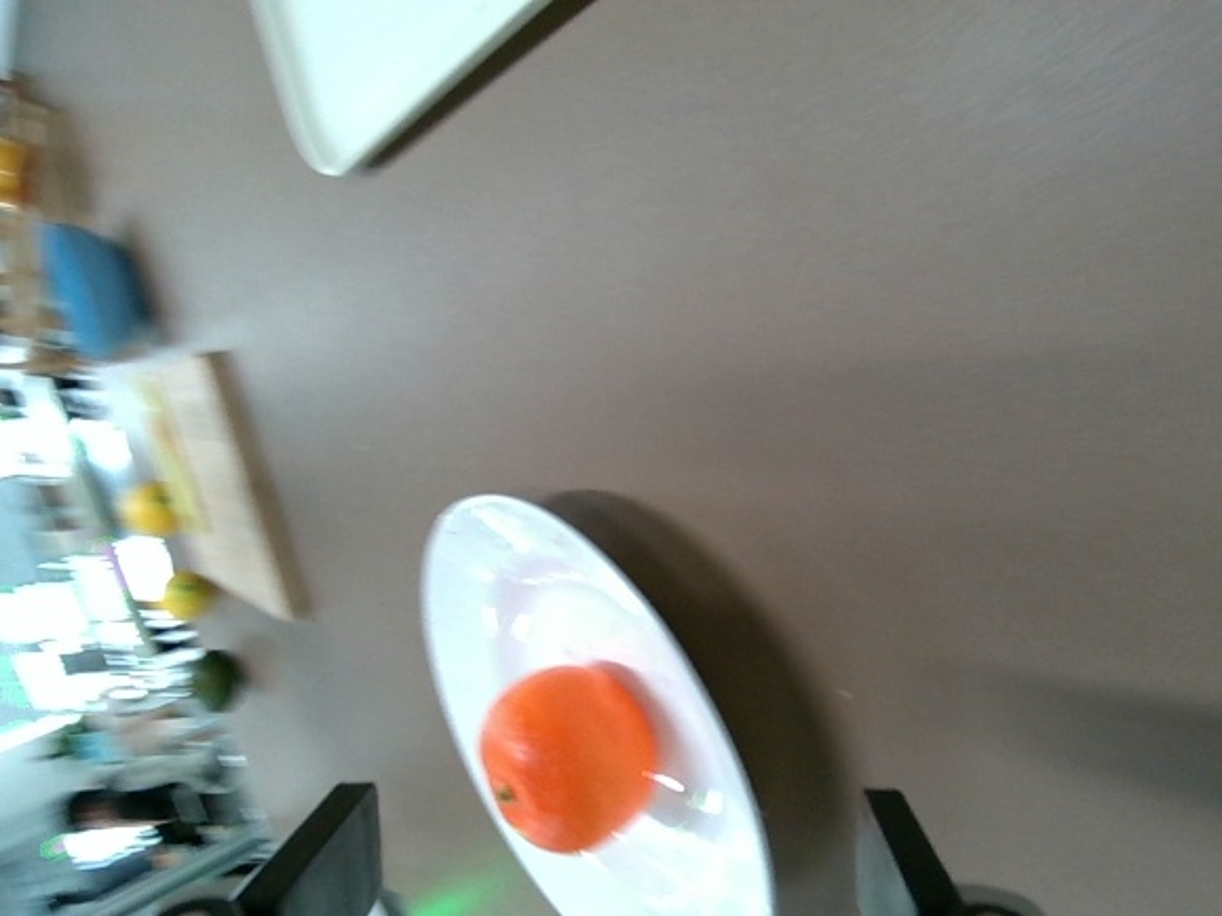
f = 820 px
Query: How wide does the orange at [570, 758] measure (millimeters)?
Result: 65
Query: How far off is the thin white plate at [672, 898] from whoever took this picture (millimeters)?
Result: 340
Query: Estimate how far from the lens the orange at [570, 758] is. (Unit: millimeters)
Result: 306
